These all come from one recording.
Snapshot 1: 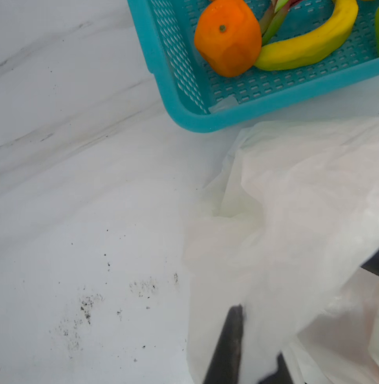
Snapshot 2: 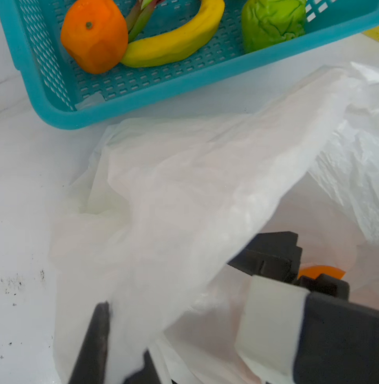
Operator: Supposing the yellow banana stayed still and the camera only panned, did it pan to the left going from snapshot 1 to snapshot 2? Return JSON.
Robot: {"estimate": "no"}
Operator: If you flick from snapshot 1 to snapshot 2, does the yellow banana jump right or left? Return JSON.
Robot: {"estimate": "left"}
